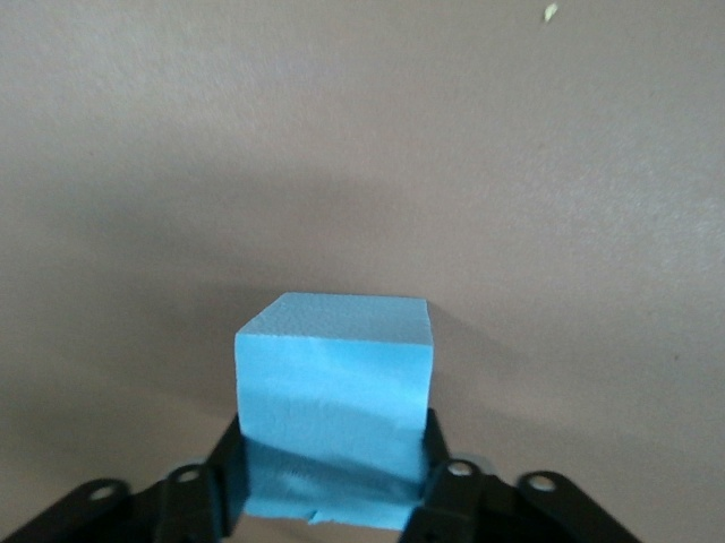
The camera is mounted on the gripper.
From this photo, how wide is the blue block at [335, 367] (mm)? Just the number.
57
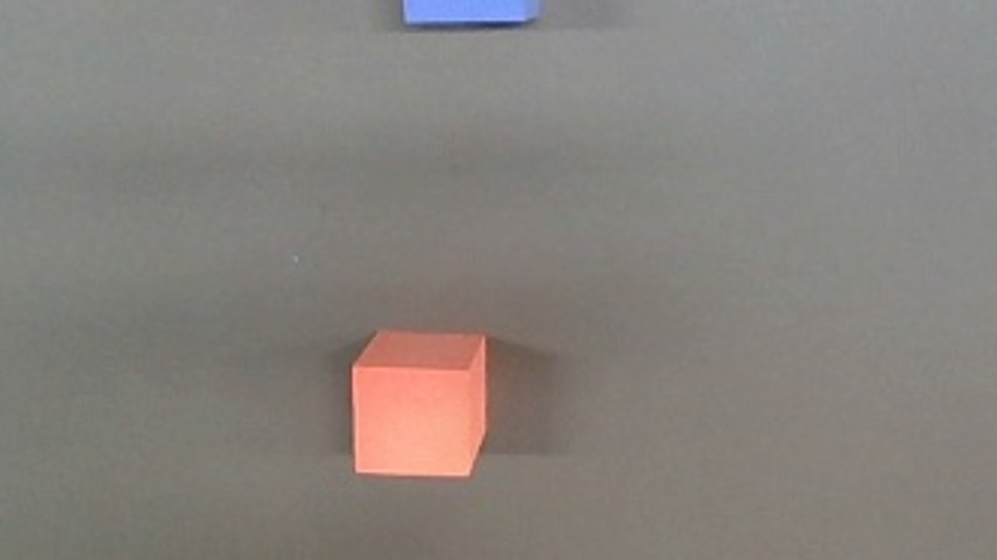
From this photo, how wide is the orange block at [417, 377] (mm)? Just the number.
68
